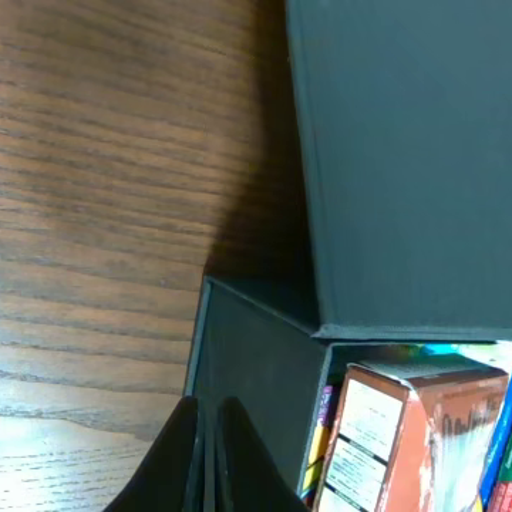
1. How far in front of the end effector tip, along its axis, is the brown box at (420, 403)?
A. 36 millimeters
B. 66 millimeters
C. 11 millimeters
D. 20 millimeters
A. 36 millimeters
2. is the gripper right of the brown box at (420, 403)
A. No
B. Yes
A. No
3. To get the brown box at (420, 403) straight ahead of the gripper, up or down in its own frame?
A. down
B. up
A. down
